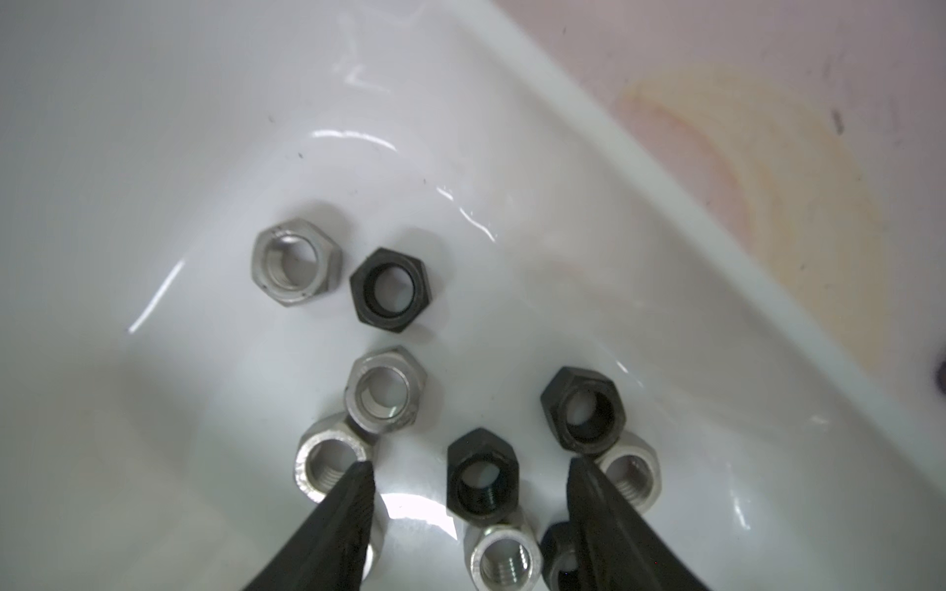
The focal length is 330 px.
> If a crop mistakenly cut the silver nut at (290, 278) out of the photo, which half was removed, right or left?
left
> If the camera panned left, would the silver nut at (290, 278)'s distance from the centre of the view grow?
no
